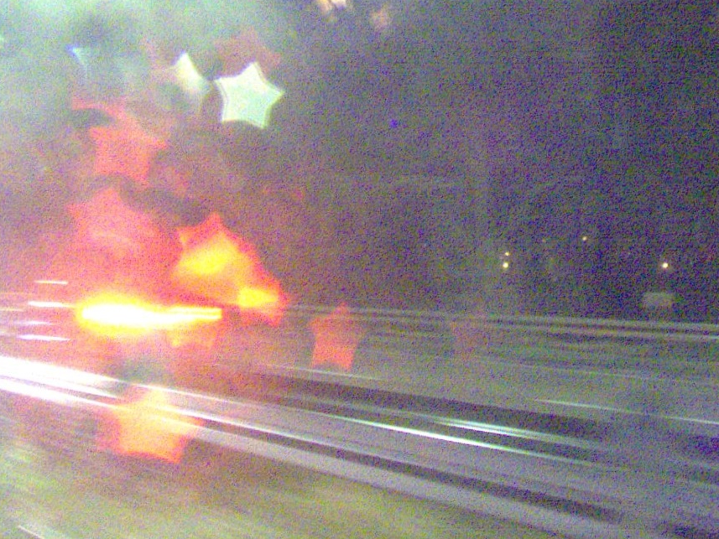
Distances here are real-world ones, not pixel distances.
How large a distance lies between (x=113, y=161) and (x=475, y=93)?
2669 centimetres

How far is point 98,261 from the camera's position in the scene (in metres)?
39.7

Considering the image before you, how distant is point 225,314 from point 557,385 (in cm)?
478

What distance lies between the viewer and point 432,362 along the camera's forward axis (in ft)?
49.6

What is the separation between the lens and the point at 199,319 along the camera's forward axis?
12.0 m

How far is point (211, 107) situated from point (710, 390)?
55.8m

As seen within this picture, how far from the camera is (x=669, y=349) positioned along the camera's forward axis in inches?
649

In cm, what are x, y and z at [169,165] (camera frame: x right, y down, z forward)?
(-1181, -652, 5663)

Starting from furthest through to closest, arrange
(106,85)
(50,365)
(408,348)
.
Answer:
(106,85) → (408,348) → (50,365)

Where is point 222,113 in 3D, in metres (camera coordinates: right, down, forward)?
(-9.49, -10.93, 62.53)

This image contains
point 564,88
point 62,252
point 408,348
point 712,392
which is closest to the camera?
point 712,392

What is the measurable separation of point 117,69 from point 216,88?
29.8 ft

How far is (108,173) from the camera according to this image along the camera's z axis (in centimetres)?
4483

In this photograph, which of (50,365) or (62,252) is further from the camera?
(62,252)

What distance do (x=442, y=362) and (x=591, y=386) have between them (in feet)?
13.2

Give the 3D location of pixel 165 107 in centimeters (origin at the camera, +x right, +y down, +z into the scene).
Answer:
(-1329, -1112, 6198)

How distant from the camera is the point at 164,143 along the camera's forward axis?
5806cm

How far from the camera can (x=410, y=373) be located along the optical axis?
1330cm

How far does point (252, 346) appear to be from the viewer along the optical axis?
12353mm

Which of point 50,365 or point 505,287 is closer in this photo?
point 50,365

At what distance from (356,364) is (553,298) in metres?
9.47

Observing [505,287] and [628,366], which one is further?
[505,287]

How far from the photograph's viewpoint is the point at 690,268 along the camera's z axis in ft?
104
